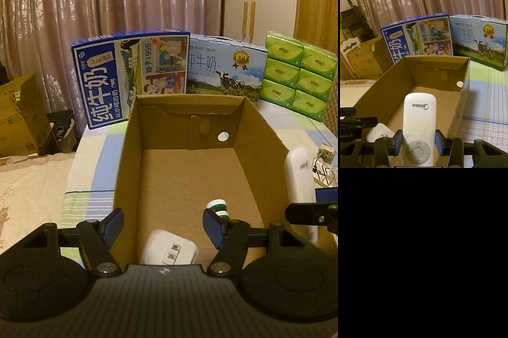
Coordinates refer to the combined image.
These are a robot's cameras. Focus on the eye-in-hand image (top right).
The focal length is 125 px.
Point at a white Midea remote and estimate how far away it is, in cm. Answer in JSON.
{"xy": [419, 121], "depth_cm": 13.6}
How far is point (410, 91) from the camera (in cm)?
44.9
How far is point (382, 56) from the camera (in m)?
1.131
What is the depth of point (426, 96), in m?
0.144
